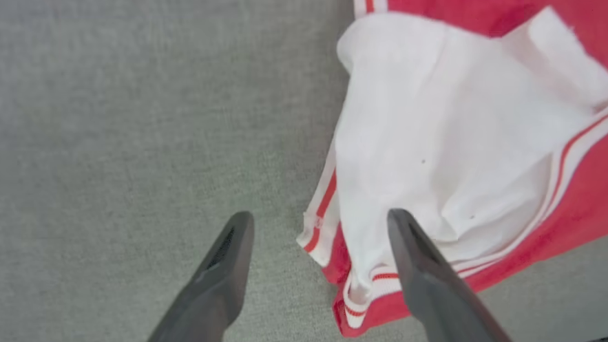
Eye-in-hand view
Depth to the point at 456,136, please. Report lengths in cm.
Estimated at 13.6 cm.
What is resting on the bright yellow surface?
The surface is grey rather than yellow, and a piece of striped-edged fabric rests on it.
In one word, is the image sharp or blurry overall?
Blurry
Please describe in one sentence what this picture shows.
The picture shows a crumpled red and white cloth item with striped trim lying on a grey surface, with two dark gripper fingers at the bottom of the frame.
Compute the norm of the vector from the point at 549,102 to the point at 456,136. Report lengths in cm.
Somewhere around 4.2 cm.
